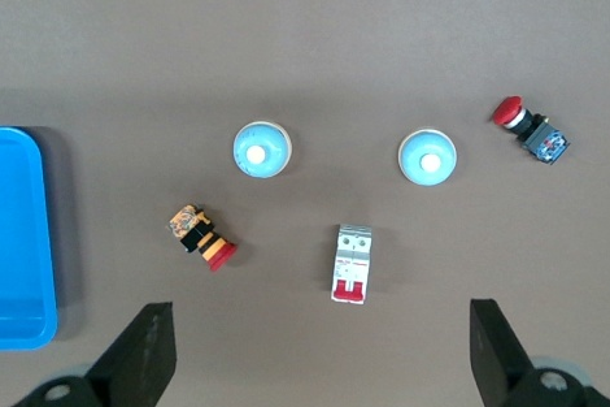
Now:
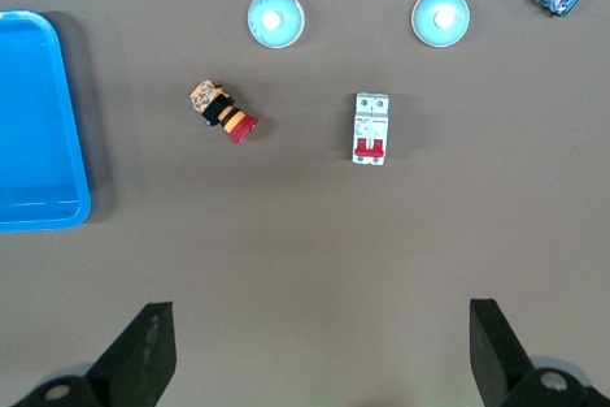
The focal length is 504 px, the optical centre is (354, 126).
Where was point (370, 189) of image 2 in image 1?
[349, 321]
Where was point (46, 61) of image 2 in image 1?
[27, 175]
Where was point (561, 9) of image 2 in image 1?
[547, 157]
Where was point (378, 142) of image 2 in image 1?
[357, 284]
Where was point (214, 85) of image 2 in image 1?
[196, 210]
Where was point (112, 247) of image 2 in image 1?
[76, 367]
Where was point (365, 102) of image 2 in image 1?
[347, 240]
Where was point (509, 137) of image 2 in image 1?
[493, 276]
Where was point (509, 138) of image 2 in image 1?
[493, 278]
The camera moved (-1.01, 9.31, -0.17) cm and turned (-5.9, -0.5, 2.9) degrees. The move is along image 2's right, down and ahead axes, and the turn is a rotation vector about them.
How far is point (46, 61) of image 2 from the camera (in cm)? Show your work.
Same point in image 1: (27, 175)
Lens distortion: small
Corrected for the turn = (27, 175) rotated by (5.9, 0.5, -2.9) degrees = (37, 139)
Disparity in y = 139 − 61 = 78 px
Pixels from centre = 139 − 126 = 13 px
Depth = (focal length × move down − pixels from centre × move ahead) / disparity = (504 × 9.31 − 13 × (-0.17)) / 78 = (4692.24 − (-2.21)) / 78 = 4694.45 / 78 = 60.2 cm
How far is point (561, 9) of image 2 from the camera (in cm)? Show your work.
Same point in image 1: (547, 157)
Lens distortion: small
Corrected for the turn = (547, 157) rotated by (5.9, 0.5, -2.9) degrees = (552, 95)
Disparity in y = 95 − 9 = 86 px
Pixels from centre = 95 − 126 = -31 px
Depth = (focal length × move down − pixels from centre × move ahead) / disparity = (504 × 9.31 − (-31) × (-0.17)) / 86 = (4692.24 − 5.27) / 86 = 4686.97 / 86 = 54.5 cm
